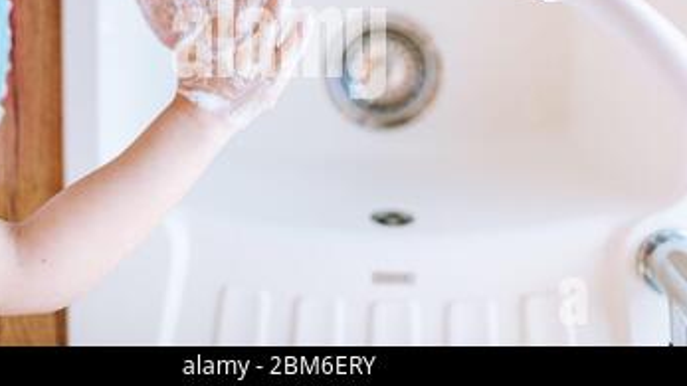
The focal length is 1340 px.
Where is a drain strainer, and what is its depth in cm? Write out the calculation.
Pixel: (387, 74)
Opposite edges: (347, 117), (426, 34)
Size in pixels = sqrt((426 - 347)**2 + (117 - 34)**2) = 115 px
Real size ~ 11.2 cm
Depth = focal length * real size / size in pixels = 1340 * 11.2 / 115 = 130.5 cm
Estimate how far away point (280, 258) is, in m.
1.104
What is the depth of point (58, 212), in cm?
88.3
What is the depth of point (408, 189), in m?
1.236
